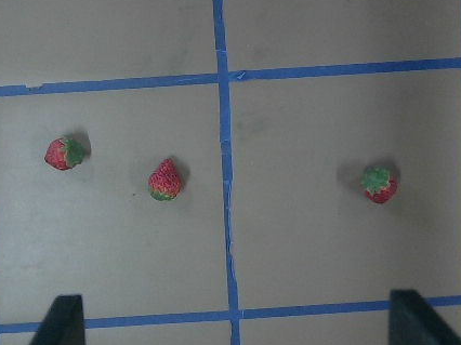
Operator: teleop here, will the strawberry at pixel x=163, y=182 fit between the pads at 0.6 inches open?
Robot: no
